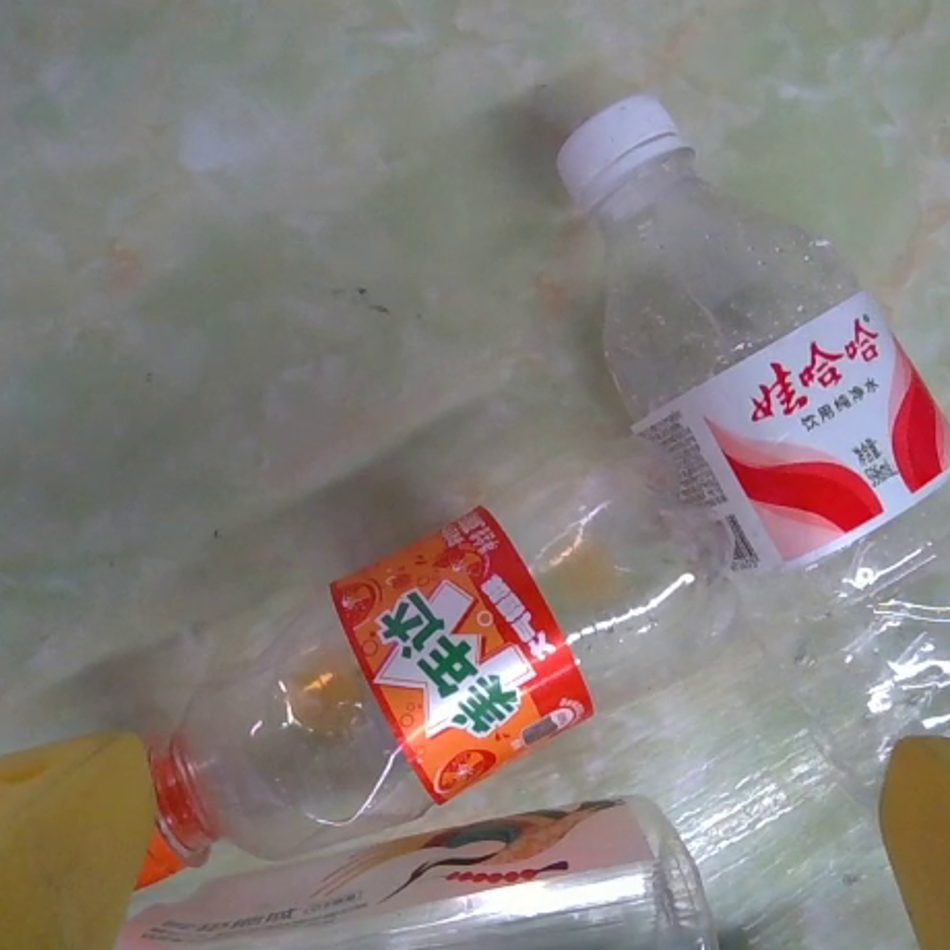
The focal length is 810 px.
- object width the orange label located at 453,632: 4.0 centimetres
- the red-and-white label located at 816,440 grip opening: 5.8 centimetres
